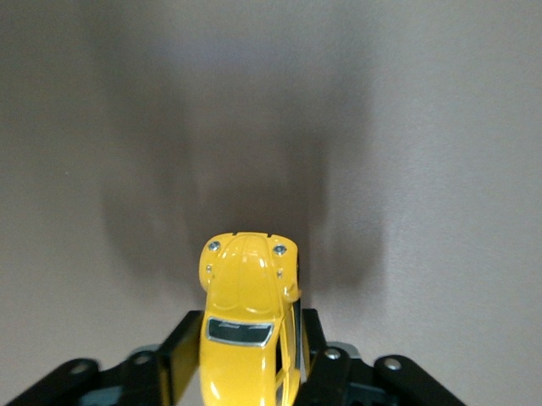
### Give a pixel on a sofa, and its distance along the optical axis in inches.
This image doesn't seem to have a sofa in it.

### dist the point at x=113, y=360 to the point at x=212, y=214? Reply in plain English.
Close to 4.2 inches.

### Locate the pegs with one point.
This photo doesn't show any pegs.

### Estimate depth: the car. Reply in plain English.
Somewhere near 5.0 inches.

